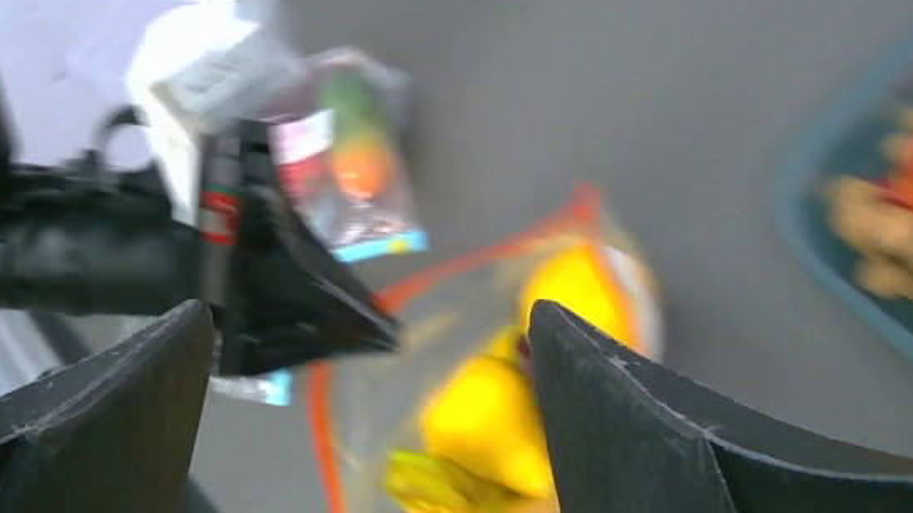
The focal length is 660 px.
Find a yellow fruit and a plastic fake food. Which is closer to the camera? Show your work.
Yellow fruit: at (577, 281), depth ≈ 34.6 cm
Plastic fake food: at (428, 436), depth ≈ 41.2 cm
Depths: 34.6 < 41.2
Answer: yellow fruit
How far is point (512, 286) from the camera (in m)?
0.528
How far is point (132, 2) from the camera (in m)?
0.773
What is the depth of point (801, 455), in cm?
6.8
